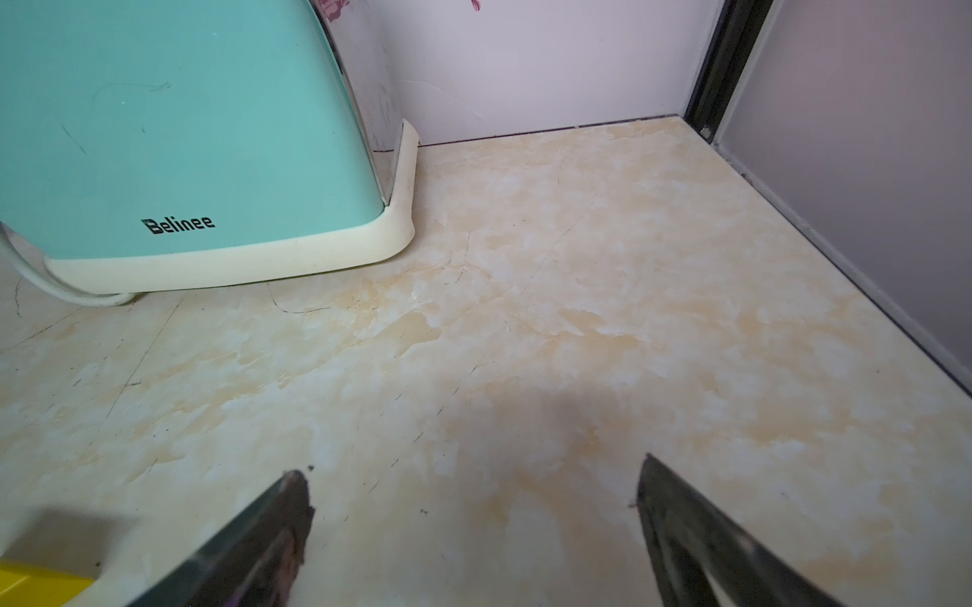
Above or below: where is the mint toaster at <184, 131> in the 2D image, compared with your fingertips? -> above
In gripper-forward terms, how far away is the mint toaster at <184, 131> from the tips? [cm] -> about 14.1 cm
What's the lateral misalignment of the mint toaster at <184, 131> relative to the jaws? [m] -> left 0.163 m
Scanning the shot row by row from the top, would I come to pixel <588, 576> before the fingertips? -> no
